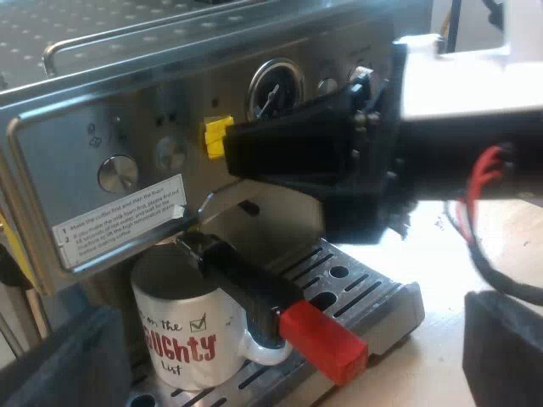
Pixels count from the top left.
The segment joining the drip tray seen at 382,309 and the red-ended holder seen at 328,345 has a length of 0.227 m.
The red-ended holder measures 0.024 m across.
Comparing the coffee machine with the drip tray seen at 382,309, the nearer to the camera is the coffee machine.
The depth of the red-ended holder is 0.256 m.
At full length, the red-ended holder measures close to 0.049 m.
